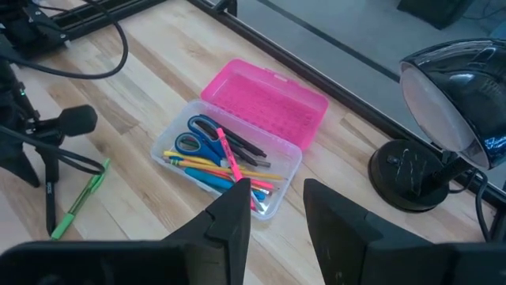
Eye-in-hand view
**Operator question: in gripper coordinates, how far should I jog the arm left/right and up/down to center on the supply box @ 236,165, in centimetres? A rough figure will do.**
Left: 4 centimetres, down: 12 centimetres

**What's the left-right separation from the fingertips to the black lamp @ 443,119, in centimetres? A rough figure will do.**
Right: 15 centimetres

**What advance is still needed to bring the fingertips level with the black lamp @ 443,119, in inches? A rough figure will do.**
Approximately 5 inches

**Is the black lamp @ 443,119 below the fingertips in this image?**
No

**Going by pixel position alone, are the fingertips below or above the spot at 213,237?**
Above

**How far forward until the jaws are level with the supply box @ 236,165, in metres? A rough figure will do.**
Approximately 0.27 metres

